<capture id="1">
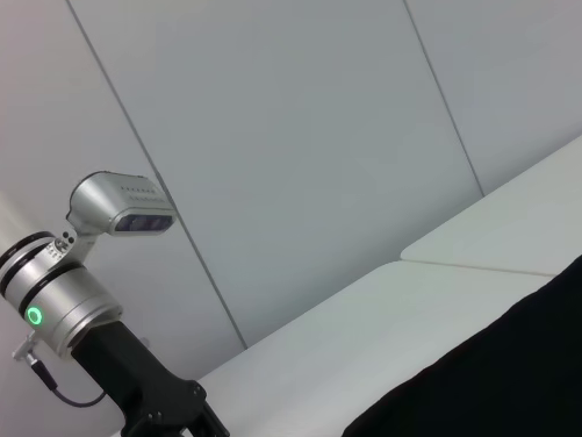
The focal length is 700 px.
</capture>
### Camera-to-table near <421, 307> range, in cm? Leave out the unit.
70.0

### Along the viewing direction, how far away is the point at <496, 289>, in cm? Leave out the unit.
65.8

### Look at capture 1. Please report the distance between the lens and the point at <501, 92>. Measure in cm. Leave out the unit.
97.2

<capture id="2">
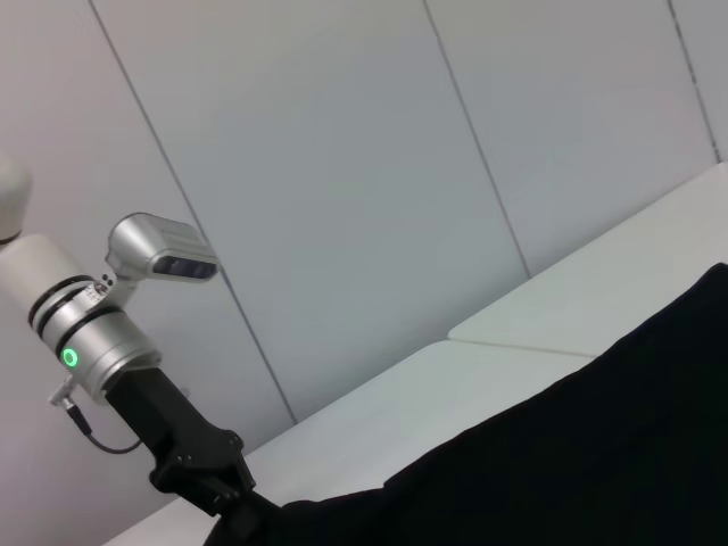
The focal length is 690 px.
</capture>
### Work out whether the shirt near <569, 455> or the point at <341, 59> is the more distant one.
point at <341, 59>

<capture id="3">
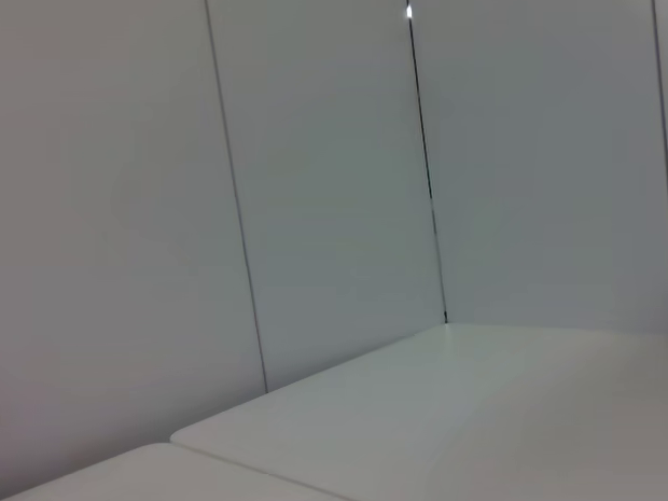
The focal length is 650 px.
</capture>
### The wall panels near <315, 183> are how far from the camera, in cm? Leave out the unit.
99.3

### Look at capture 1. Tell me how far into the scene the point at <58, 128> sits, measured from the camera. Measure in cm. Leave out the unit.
76.4

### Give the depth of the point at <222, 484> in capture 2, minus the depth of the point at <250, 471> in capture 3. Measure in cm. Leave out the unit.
-15.2

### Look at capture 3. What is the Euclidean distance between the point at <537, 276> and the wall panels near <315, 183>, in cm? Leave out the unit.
38.5

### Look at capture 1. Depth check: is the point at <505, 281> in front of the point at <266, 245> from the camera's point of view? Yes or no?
Yes

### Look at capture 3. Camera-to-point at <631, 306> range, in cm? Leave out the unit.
94.7

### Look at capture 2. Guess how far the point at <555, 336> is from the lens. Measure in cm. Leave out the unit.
72.9

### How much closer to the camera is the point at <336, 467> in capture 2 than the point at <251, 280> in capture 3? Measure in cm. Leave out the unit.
26.3

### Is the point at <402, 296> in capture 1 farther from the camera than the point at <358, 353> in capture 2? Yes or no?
No

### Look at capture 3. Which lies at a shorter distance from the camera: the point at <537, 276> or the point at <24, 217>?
point at <24, 217>

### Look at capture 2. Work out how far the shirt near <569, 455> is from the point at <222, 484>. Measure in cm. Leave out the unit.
24.8

